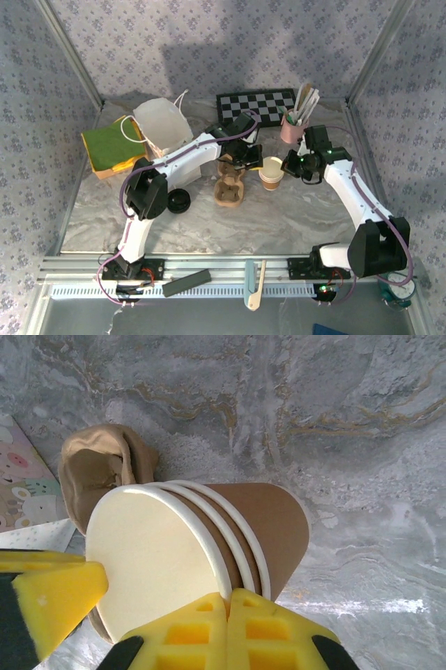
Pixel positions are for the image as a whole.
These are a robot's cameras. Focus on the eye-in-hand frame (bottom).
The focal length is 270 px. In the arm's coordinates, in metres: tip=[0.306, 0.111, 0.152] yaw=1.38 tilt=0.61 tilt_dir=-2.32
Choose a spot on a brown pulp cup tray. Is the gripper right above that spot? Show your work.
Brown pulp cup tray: pixel (97, 467)
Spot straight below the gripper: (315, 528)
Offset right in the picture ~ -0.214 m
Offset up in the picture ~ 0.049 m
Picture right, in the arm's axes = (cos(yaw), sin(yaw)) = (cos(1.38), sin(1.38)) = (0.190, 0.982)
Picture up, in the arm's axes = (-sin(yaw), cos(yaw)) = (-0.982, 0.190)
Move = offset right * picture right + offset up * picture up = -0.214 * (0.190, 0.982) + 0.049 * (-0.982, 0.190) = (-0.089, -0.201) m
New position = tip + move = (0.306, 0.111) + (-0.089, -0.201) = (0.217, -0.090) m
Length of the move = sqrt((-0.089)**2 + (-0.201)**2) = 0.220 m
Lined up (within 0.02 m)? 0.220 >= 0.02, so no
